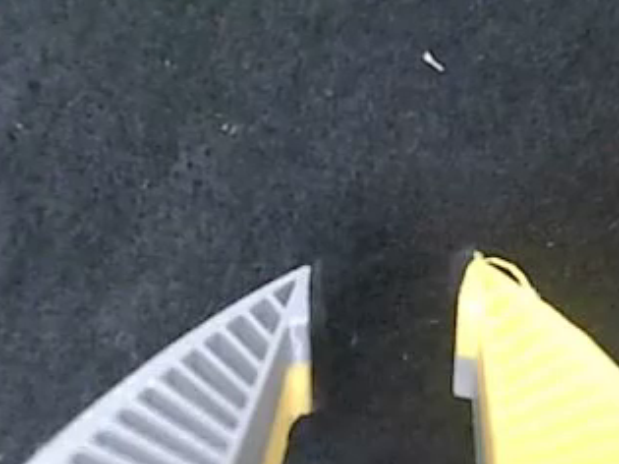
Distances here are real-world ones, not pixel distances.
Prompt: Find the distance between point (342, 384) and point (614, 140). Reply in plain English.
Response: Measured point to point, point (342, 384) and point (614, 140) are 0.055 metres apart.

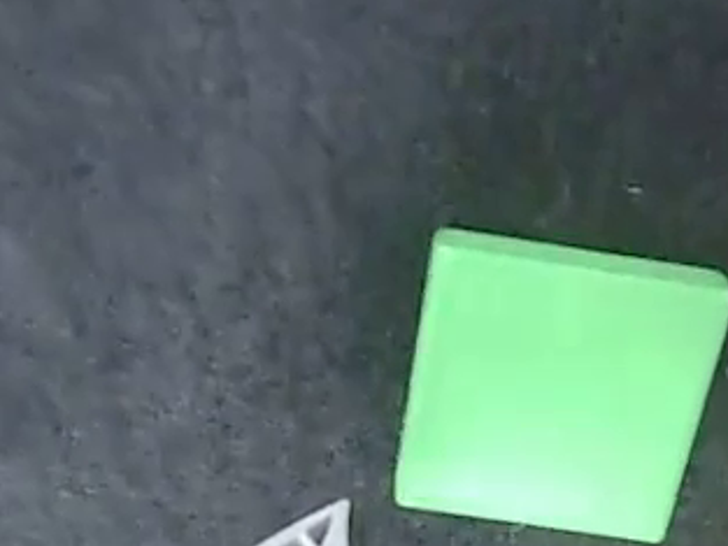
Prompt: Find the distance between point (517, 152) and point (533, 173). Reply in plain English.
Response: Measured point to point, point (517, 152) and point (533, 173) are 0.003 metres apart.

